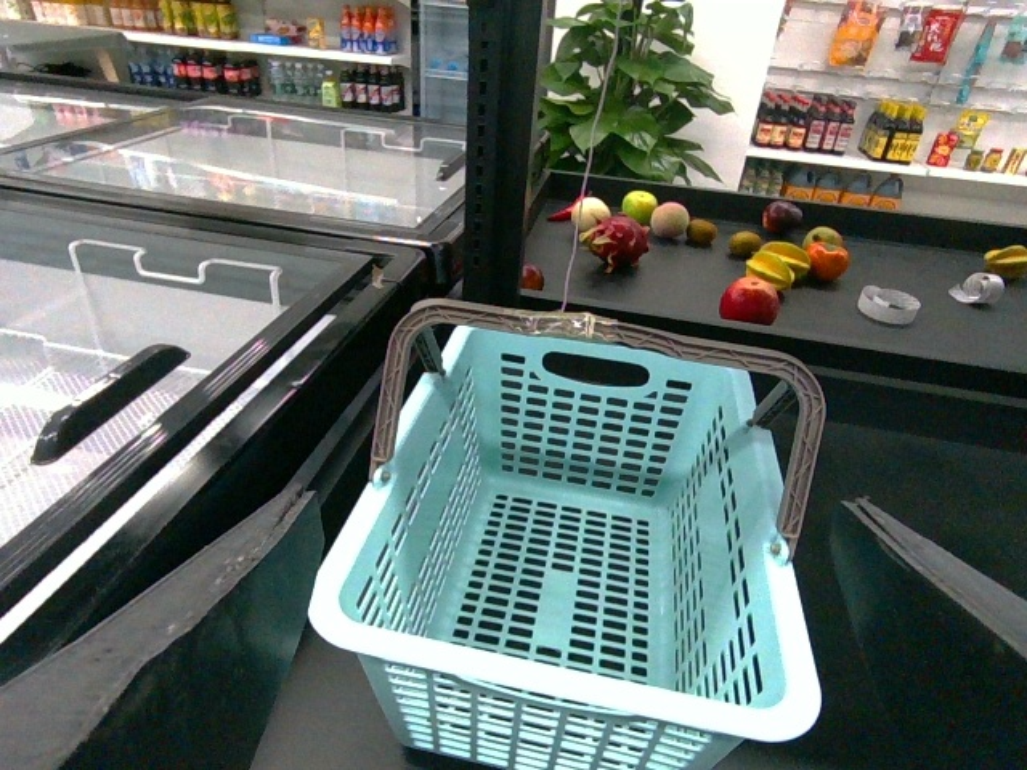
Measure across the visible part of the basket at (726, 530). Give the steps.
Actual size: about 28.9 cm
Opposite edges: (349, 520), (794, 567)
Size in pixels = sqrt((794 - 349)^2 + (567 - 520)^2) = 447 px
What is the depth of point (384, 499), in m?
0.437
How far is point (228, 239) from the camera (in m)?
0.927
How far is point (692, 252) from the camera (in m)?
1.412
